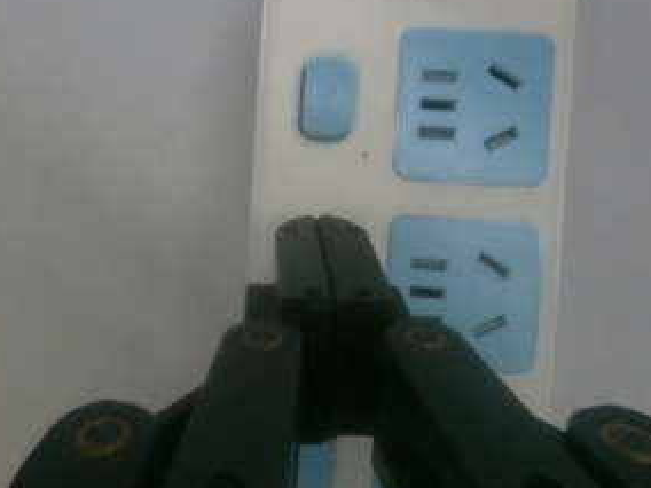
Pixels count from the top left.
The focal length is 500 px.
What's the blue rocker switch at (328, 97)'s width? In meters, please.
I'd say 0.012 meters.
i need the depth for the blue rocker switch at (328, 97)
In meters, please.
It's 0.111 meters away.
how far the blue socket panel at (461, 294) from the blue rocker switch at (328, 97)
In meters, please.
Just about 0.053 meters.
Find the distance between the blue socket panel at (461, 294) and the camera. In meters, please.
Estimated at 0.111 meters.
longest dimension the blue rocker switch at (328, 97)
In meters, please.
It measures roughly 0.019 meters.
